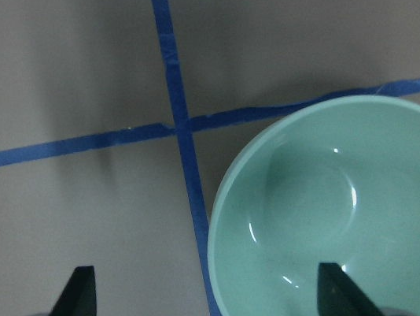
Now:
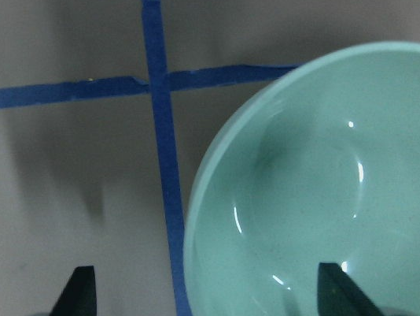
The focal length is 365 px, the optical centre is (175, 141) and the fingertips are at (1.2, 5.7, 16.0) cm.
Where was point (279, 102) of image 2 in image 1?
[280, 137]
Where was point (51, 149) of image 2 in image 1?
[97, 183]
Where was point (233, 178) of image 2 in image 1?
[247, 198]
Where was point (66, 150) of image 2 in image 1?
[110, 183]
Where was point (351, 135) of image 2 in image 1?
[343, 161]
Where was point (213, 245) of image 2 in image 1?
[231, 254]
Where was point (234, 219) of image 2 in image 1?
[250, 231]
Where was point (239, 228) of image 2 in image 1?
[254, 238]
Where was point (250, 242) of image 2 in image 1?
[264, 249]
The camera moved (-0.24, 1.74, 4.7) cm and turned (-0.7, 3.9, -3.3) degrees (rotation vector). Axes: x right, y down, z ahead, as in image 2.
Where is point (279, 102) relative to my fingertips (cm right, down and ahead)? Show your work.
Same point in image 1: (280, 137)
Lens distortion: small
With the camera's turn undone = (280, 137) rotated by (0.7, -3.9, 3.3) degrees = (254, 138)
Parallax in y = 138 - 102 = 36 px
Pixels from centre = 138 - 141 = -3 px
Depth = (focal length · move down - pixels from centre · move ahead) / parallax = (365 · 1.74 - (-3) · 4.7) / 36 = (635.1 - (-14.1)) / 36 = 649.2 / 36 = 18.0 cm
Right of the camera = (x - centre x) · depth / focal length = (279 - 175) · 18.0 / 365 = 5.1 cm
Down from the camera = (y - centre y) · depth / focal length = (102 - 141) · 18.0 / 365 = -1.9 cm
Offset = (right, down, depth) - fingertips = (5.1, -1.9, 18.0) - (1.2, 5.7, 16.0) = (3.9, -7.6, 2.0) cm
Would closing now pinch that exact spot? no
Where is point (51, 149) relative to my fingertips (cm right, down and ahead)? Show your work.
Same point in image 1: (97, 183)
Lens distortion: small
With the camera's turn undone = (97, 183) rotated by (0.7, -3.9, 3.3) degrees = (69, 174)
Parallax in y = 174 - 149 = 25 px
Pixels from centre = 174 - 141 = 33 px
Depth = (focal length · move down - pixels from centre · move ahead) / parallax = (365 · 1.74 - 33 · 4.7) / 25 = (635.1 - 155.1) / 25 = 480 / 25 = 19.2 cm
Right of the camera = (x - centre x) · depth / focal length = (51 - 175) · 19.2 / 365 = -6.5 cm
Down from the camera = (y - centre y) · depth / focal length = (149 - 141) · 19.2 / 365 = 0.4 cm
Offset = (right, down, depth) - fingertips = (-6.5, 0.4, 19.2) - (1.2, 5.7, 16.0) = (-7.7, -5.3, 3.2) cm
Would closing now pinch that exact spot? no
